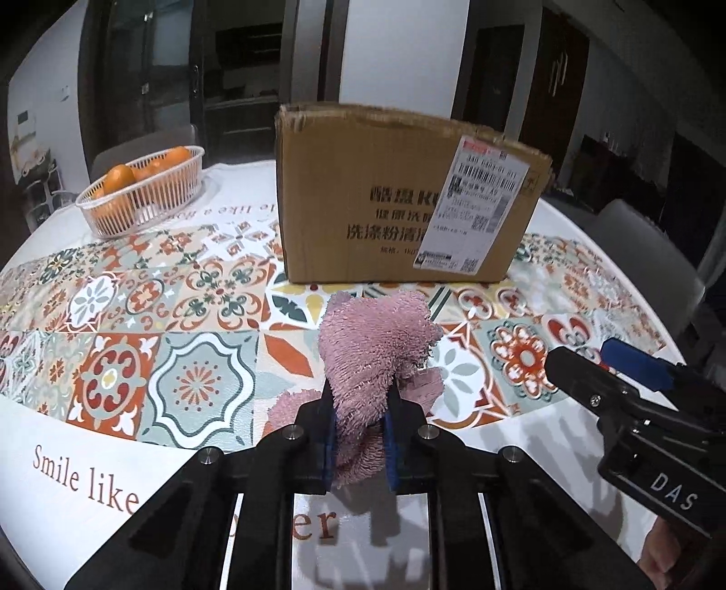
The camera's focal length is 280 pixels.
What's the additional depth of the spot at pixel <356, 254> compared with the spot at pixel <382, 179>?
About 48 millimetres.
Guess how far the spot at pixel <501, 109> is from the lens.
About 2006 millimetres.
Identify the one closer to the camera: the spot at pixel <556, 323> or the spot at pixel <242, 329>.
The spot at pixel <242, 329>.
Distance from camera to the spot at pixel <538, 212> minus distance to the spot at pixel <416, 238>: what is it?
About 275 millimetres.
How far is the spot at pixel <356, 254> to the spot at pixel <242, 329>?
About 114 millimetres.
